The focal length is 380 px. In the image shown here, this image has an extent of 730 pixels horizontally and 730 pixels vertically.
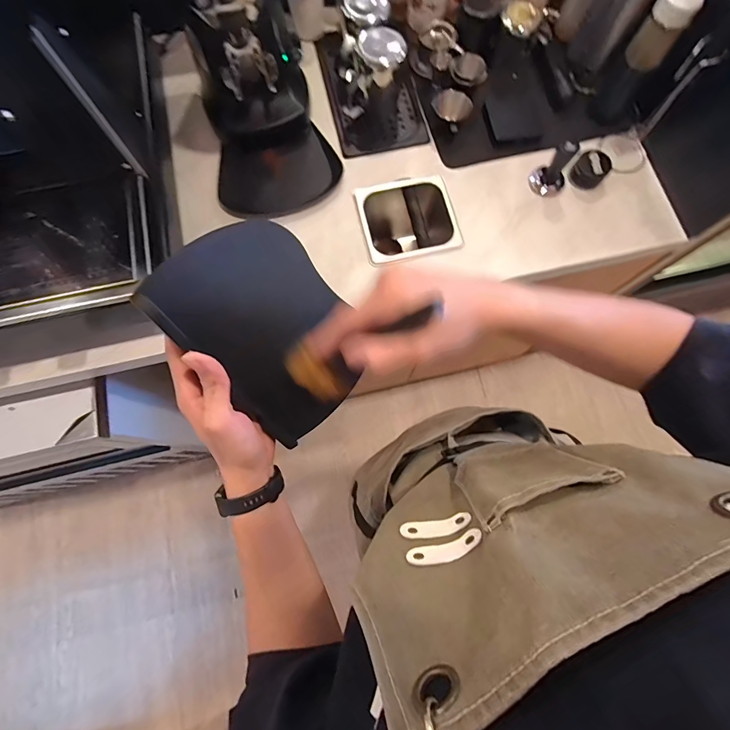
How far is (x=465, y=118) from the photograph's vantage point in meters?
0.716

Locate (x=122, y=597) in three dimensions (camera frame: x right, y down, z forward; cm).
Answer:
(-82.5, 79.0, 129.2)

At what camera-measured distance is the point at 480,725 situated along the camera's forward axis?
172mm

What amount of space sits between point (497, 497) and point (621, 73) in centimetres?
83.9

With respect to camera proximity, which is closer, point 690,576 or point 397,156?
point 690,576

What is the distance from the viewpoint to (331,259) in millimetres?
670

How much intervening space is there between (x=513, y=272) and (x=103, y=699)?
5.819ft

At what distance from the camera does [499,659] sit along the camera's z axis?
0.189m

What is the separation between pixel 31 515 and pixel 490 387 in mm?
1730

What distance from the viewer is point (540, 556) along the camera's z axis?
234 millimetres

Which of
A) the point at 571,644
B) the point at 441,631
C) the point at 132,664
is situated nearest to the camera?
the point at 571,644

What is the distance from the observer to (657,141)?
2.270 feet

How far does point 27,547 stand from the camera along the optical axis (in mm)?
1329

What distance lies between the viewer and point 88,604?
4.209 ft

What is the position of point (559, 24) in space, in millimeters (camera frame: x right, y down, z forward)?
(398, -696, 777)

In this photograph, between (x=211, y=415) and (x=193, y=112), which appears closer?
(x=211, y=415)

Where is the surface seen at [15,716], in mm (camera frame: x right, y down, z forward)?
(-1149, 1154, 1247)

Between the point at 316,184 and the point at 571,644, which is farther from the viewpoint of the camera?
the point at 316,184

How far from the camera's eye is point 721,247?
1.142 metres

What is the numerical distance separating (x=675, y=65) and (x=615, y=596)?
0.790 meters

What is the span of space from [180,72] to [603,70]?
0.822 m

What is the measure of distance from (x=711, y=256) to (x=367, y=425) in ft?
4.066

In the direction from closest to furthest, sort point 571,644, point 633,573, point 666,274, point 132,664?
point 571,644 → point 633,573 → point 666,274 → point 132,664
